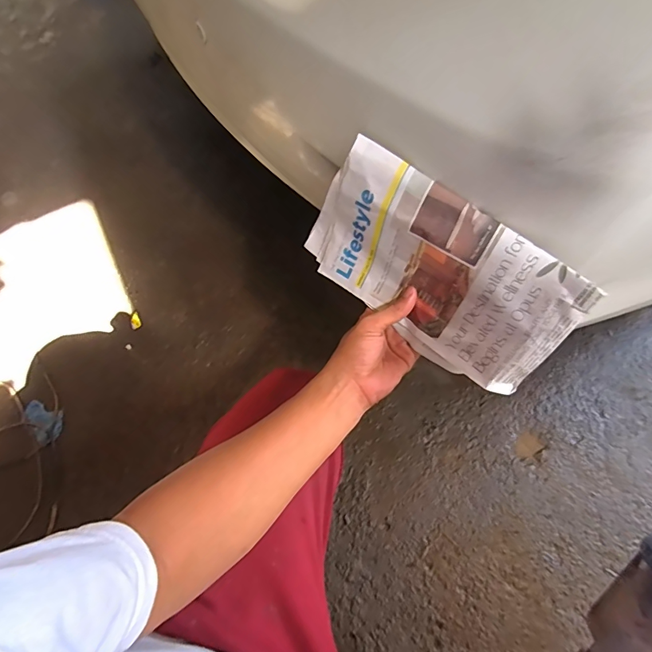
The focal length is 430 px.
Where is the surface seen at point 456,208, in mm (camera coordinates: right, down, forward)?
(124, -111, 410)

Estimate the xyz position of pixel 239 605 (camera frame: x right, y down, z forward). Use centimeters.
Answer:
(-9.1, 29.5, 45.5)

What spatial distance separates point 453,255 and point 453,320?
7.2cm

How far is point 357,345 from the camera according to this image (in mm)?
456

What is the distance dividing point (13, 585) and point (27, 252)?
1.12 metres

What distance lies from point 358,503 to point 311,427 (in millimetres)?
483

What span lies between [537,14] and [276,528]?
0.54 metres

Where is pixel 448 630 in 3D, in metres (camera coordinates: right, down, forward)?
(0.215, 0.532, 0.754)

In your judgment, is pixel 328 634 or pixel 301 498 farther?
pixel 301 498

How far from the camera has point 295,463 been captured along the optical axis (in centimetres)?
42.0

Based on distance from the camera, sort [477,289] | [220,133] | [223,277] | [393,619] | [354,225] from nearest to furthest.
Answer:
1. [477,289]
2. [354,225]
3. [393,619]
4. [223,277]
5. [220,133]

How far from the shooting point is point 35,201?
3.880 ft

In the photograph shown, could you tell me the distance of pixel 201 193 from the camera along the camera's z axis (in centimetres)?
119.5

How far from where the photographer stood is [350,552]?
80.4 cm

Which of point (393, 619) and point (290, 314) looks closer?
point (393, 619)

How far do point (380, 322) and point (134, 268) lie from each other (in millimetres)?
825

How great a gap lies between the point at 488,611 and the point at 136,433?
75.9 centimetres

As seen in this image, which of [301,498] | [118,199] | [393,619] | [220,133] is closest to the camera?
[301,498]

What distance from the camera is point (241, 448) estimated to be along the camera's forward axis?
1.346 ft

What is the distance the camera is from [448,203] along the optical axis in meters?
0.41

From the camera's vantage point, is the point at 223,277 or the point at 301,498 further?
the point at 223,277

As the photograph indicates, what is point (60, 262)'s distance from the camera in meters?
1.09

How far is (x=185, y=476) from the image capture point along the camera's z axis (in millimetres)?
390
